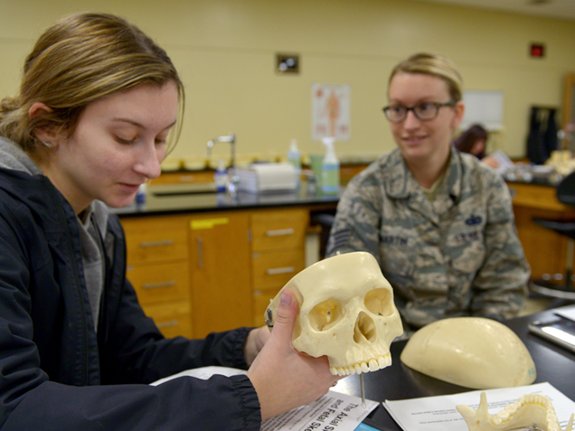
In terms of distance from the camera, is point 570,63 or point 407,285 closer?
point 407,285

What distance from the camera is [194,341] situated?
1095 mm

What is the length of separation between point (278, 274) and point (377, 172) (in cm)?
143

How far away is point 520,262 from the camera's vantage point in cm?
167

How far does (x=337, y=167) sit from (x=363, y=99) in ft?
13.4

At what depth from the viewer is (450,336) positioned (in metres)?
0.98

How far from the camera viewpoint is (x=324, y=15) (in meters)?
6.74

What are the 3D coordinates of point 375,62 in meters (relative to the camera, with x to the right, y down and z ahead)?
(1.34, -2.33, 7.17)

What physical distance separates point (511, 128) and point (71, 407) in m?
8.93

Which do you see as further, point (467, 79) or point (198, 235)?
point (467, 79)

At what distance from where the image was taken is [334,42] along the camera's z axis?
6.85 metres

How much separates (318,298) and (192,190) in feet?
10.1

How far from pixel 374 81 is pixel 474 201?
232 inches

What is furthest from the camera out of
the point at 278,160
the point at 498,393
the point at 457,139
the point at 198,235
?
the point at 278,160

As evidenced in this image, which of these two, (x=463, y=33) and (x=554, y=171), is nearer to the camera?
(x=554, y=171)

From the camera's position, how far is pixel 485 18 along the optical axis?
7770 millimetres

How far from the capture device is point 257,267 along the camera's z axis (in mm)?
2940

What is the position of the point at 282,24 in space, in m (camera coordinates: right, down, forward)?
(-0.07, -2.65, 6.52)

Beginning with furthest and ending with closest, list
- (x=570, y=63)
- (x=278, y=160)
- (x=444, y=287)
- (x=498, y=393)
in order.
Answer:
1. (x=570, y=63)
2. (x=278, y=160)
3. (x=444, y=287)
4. (x=498, y=393)

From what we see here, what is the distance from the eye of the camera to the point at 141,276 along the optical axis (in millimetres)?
2652

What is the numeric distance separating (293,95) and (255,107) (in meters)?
0.61

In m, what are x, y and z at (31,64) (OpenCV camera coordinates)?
(-0.51, -0.30, 0.93)

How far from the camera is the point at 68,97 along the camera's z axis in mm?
848
